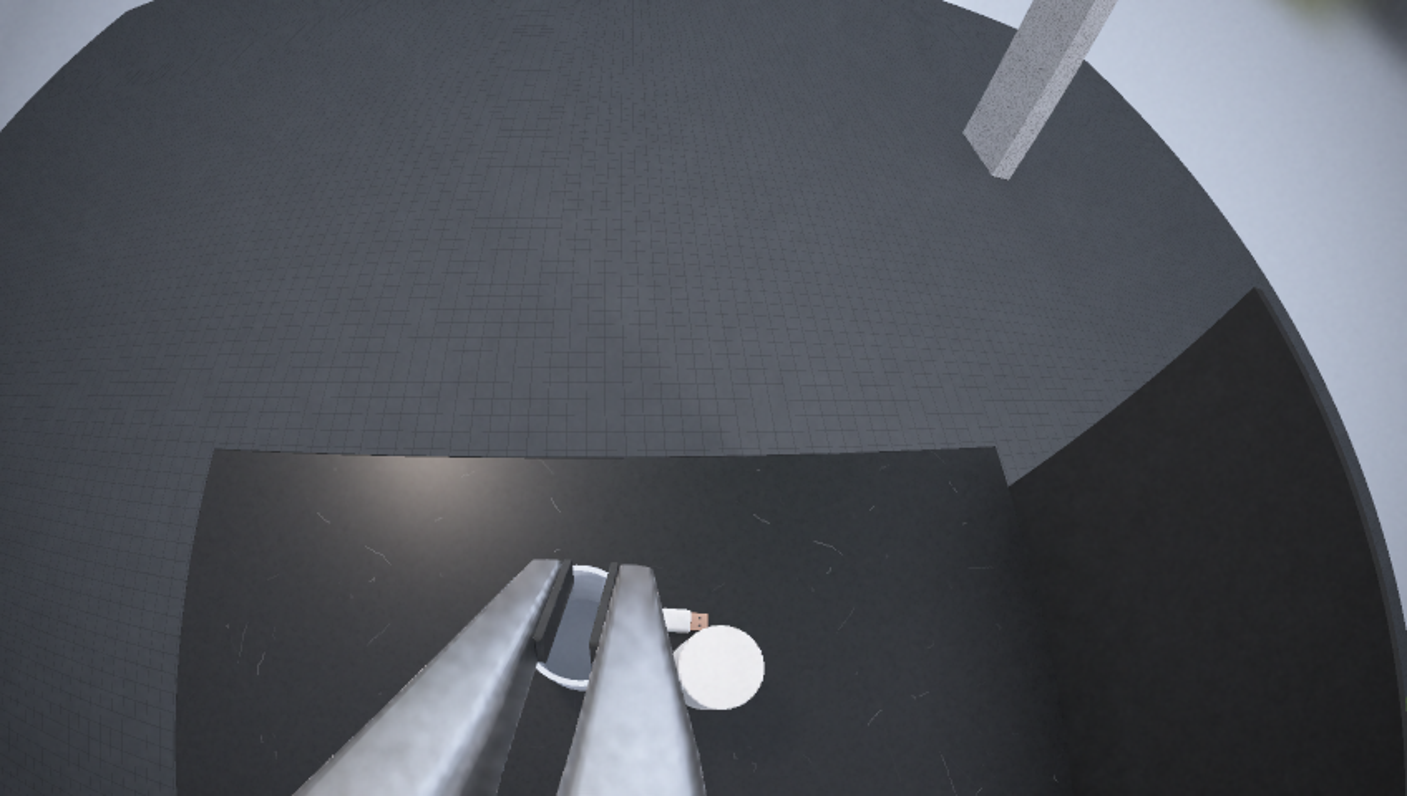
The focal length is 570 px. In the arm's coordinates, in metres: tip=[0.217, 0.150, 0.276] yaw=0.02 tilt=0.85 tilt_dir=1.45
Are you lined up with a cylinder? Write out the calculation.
Cylinder: pixel (719, 669)
Going straight down, the gripper lands at: (595, 661)
Error right in the picture ≈ 0.071 m
Error up in the picture ≈ -0.003 m
Picture right, in the arm's axes = (cos(yaw), sin(yaw)) = (cos(0.02), sin(0.02)) = (1.000, 0.020)
Picture up, in the arm's axes = (-sin(yaw), cos(yaw)) = (-0.020, 1.000)
Move = error right × picture right + error up × picture up = 0.071 × (1.000, 0.020) + (-0.003) × (-0.020, 1.000) = (0.071, -0.002) m
Goal = tip + move = (0.217, 0.150) + (0.071, -0.002) = (0.288, 0.148) m
Length of the move = √(0.071² + (-0.002)²) = 0.071 m
Lined up (within 0.02 m)? 0.071 ≥ 0.02, so no
